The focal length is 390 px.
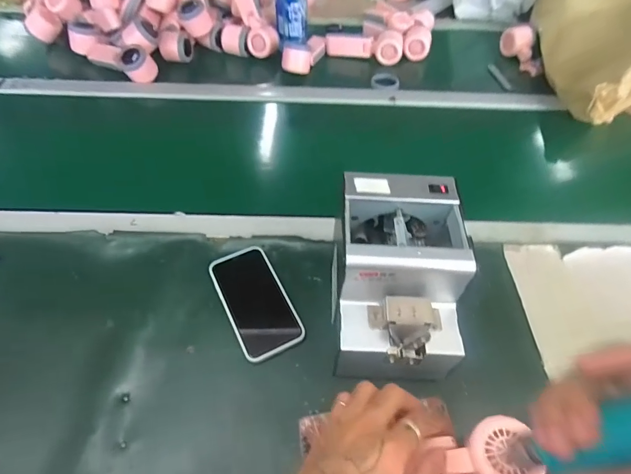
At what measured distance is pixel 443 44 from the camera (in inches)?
43.64

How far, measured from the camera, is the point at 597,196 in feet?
3.53

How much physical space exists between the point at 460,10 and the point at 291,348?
3.226 ft

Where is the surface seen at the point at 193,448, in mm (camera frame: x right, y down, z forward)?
(-123, 212, 394)

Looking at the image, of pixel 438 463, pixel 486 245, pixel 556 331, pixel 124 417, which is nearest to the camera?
pixel 438 463

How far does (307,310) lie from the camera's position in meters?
0.48

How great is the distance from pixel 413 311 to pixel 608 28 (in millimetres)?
782

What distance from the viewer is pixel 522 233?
59.3 centimetres

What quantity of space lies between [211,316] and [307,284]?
0.12 metres

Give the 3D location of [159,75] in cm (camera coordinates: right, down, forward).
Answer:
(-32.6, -33.6, 81.8)

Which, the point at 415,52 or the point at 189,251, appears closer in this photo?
the point at 189,251

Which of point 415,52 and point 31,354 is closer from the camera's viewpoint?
point 31,354

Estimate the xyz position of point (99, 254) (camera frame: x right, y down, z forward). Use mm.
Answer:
(-286, 23, 519)

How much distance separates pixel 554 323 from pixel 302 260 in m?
0.33

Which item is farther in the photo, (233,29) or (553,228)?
(233,29)

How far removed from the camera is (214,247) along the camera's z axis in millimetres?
534

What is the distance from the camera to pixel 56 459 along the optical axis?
0.38m

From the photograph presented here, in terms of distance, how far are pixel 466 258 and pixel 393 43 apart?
0.65 m

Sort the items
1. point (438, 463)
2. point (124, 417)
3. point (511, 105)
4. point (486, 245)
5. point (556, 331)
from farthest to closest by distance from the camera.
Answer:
1. point (511, 105)
2. point (486, 245)
3. point (556, 331)
4. point (124, 417)
5. point (438, 463)

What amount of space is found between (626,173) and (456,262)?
0.94m

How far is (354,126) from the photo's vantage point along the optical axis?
0.96 metres

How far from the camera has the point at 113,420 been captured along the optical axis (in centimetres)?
40.4

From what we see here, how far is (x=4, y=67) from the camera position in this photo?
1123mm
